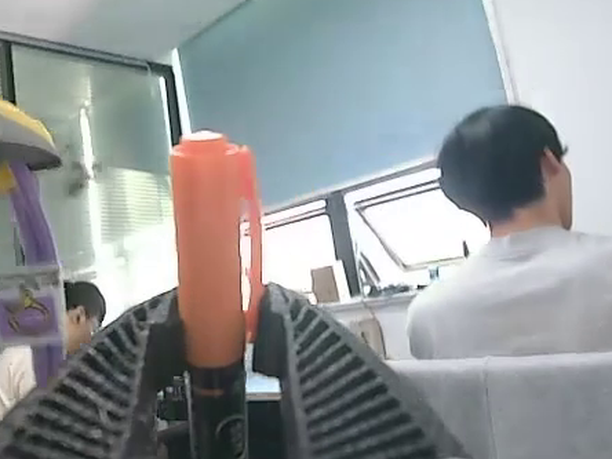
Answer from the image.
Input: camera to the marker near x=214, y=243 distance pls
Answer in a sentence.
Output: From where the picture was taken, the marker near x=214, y=243 is about 11.7 centimetres away.
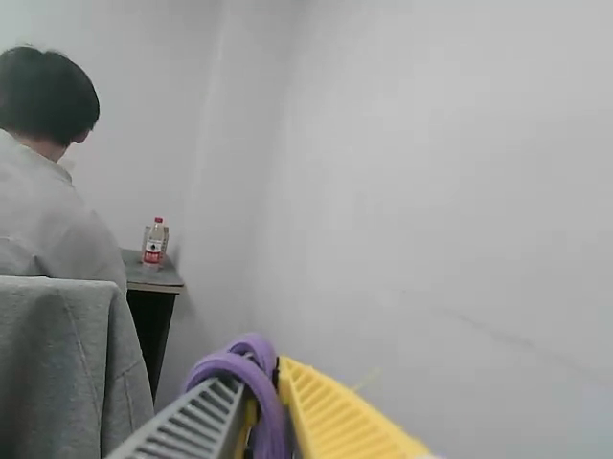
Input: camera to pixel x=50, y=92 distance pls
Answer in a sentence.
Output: From where the picture was taken, pixel x=50, y=92 is about 76.0 centimetres away.
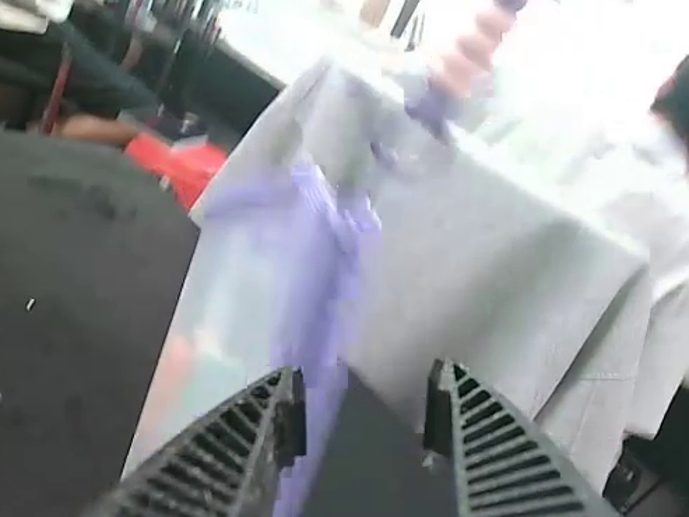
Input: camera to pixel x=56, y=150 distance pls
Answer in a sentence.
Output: From where the picture was taken, pixel x=56, y=150 is about 66.5 centimetres away.
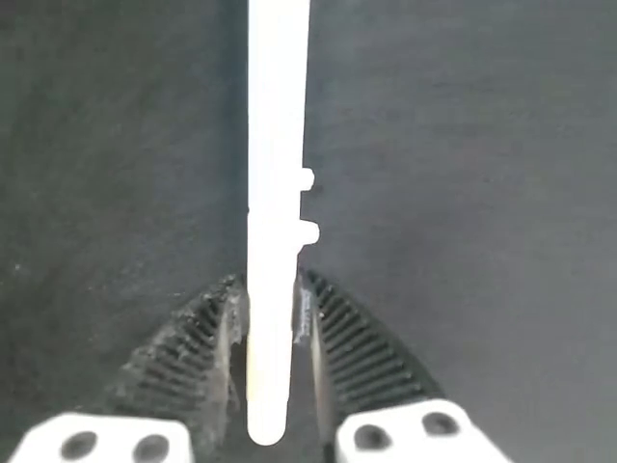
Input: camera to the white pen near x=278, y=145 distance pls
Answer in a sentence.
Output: From where the picture was taken, the white pen near x=278, y=145 is about 10.5 centimetres away.
